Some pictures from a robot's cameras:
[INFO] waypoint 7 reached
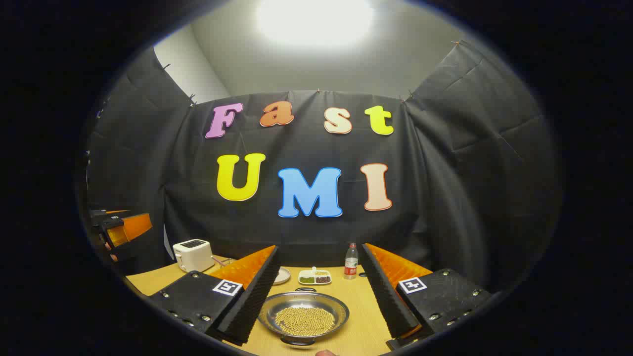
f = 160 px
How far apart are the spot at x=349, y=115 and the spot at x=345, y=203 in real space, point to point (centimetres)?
65.0 centimetres

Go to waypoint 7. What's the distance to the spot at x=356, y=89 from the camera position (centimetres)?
215.3 centimetres

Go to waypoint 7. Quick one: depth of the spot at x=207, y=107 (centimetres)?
91.2 centimetres

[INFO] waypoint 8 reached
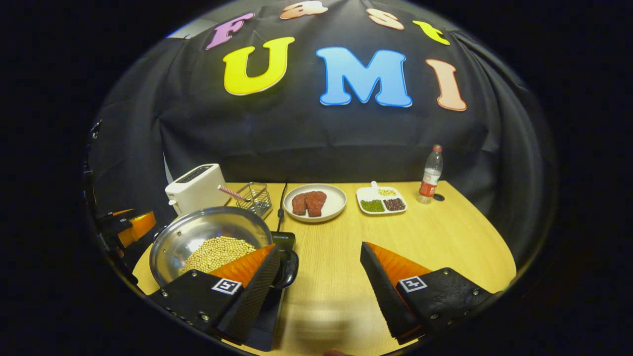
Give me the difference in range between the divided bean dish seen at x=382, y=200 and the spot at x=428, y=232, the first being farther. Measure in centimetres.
15.7 centimetres

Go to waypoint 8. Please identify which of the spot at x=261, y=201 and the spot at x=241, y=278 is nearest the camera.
The spot at x=241, y=278

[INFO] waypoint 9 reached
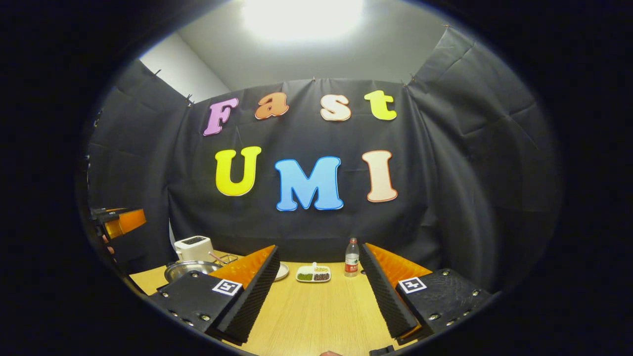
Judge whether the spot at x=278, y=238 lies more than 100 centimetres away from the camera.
Nope

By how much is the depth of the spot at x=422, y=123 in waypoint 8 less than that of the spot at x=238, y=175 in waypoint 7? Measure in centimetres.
37.5 centimetres

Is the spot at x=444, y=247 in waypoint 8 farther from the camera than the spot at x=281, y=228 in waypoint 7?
Nope

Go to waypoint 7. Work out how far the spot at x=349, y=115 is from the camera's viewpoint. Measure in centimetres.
97.1 centimetres

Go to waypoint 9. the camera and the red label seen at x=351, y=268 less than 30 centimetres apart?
Nope

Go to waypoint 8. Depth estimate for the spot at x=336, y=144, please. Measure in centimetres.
57.4 centimetres

